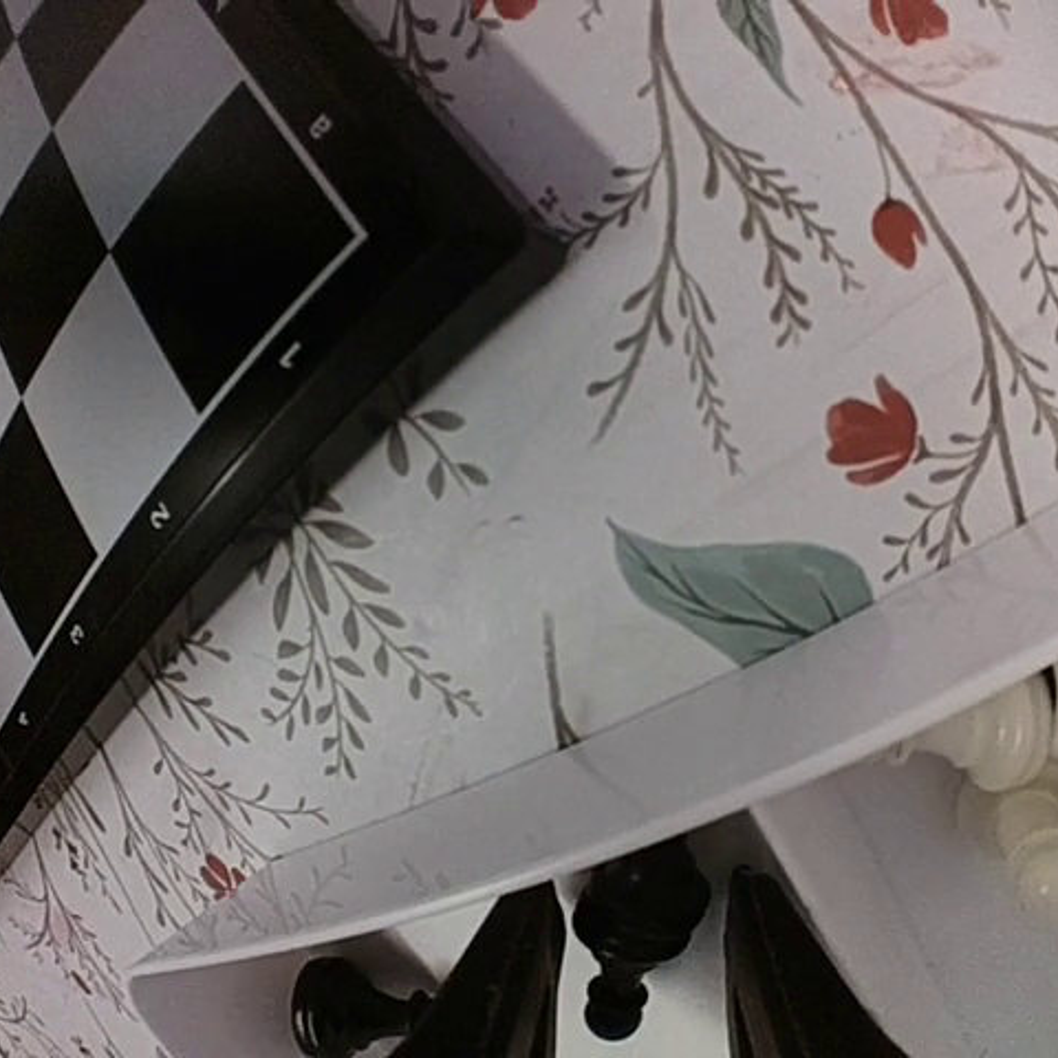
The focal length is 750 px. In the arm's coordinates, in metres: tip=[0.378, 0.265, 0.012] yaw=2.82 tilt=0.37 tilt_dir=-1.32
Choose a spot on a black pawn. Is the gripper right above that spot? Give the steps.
Black pawn: pixel (642, 904)
Spot straight below the gripper: (639, 908)
Offset right in the picture ≈ 0.001 m
Offset up in the picture ≈ 0.003 m
Picture right, in the arm's axes = (cos(yaw), sin(yaw)) = (cos(2.82), sin(2.82)) = (-0.949, 0.316)
Picture up, in the arm's axes = (-sin(yaw), cos(yaw)) = (-0.316, -0.949)
Move = offset right × picture right + offset up × picture up = 0.001 × (-0.949, 0.316) + 0.003 × (-0.316, -0.949) = (-0.002, -0.003) m
New position = tip + move = (0.378, 0.265) + (-0.002, -0.003) = (0.376, 0.262) m
Distance to move = √((-0.002)² + (-0.003)²) = 0.004 m
Lined up (within 0.02 m)? 0.004 < 0.02, so yes
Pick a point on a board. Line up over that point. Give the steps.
Board: pixel (197, 219)
Spot straight below the gripper: (639, 908)
Offset right in the picture ≈ -0.053 m
Offset up in the picture ≈ 0.094 m
Picture right, in the arm's axes = (cos(yaw), sin(yaw)) = (cos(2.82), sin(2.82)) = (-0.949, 0.316)
Picture up, in the arm's axes = (-sin(yaw), cos(yaw)) = (-0.316, -0.949)
Move = offset right × picture right + offset up × picture up = -0.053 × (-0.949, 0.316) + 0.094 × (-0.316, -0.949) = (0.021, -0.106) m
New position = tip + move = (0.378, 0.265) + (0.021, -0.106) = (0.399, 0.159) m
Distance to move = √(0.021² + (-0.106)²) = 0.108 m
Lined up before moving (within 0.02 m)? 0.108 ≥ 0.02, so no
